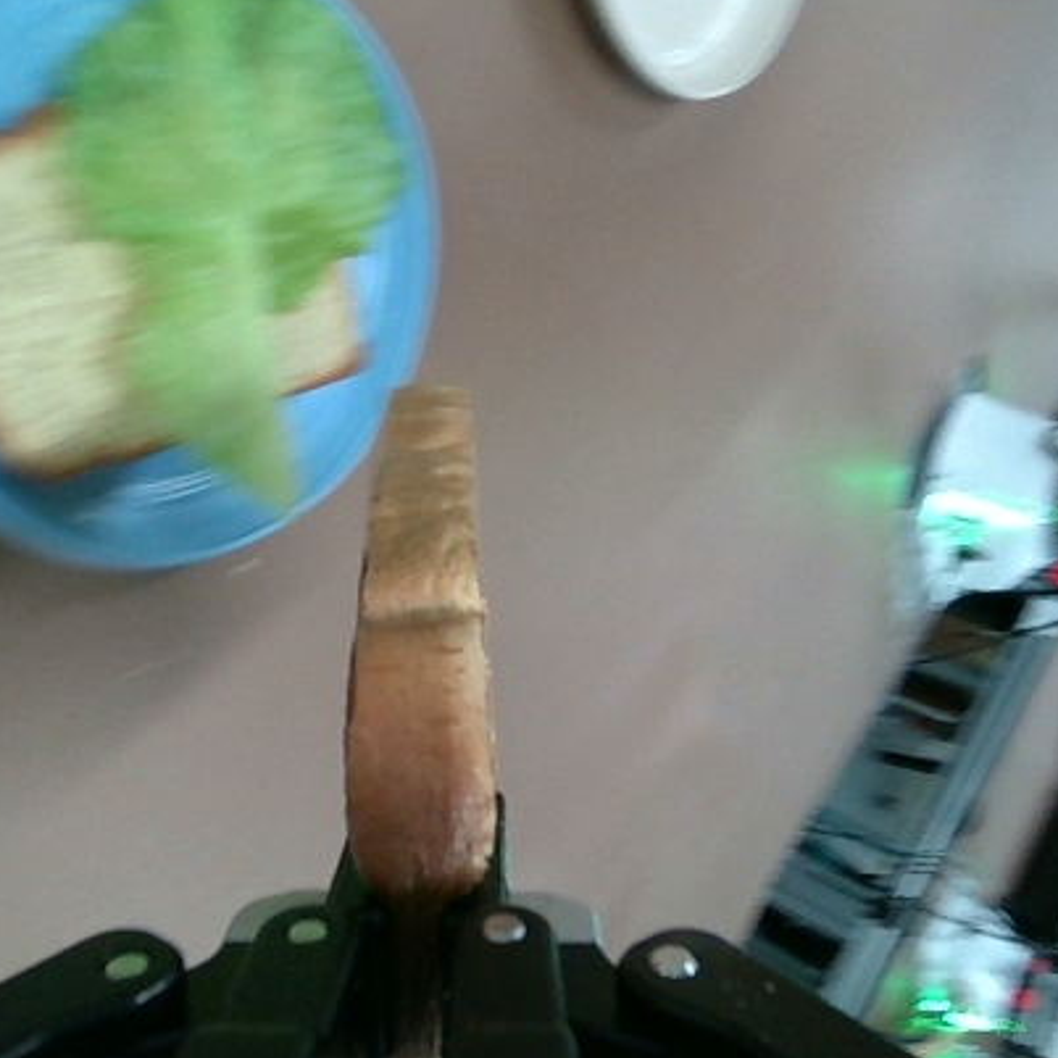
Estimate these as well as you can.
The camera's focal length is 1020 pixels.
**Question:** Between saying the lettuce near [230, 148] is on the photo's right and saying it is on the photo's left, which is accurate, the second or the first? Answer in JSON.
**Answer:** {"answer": "the second"}

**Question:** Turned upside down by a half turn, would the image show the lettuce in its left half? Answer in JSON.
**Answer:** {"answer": "no"}

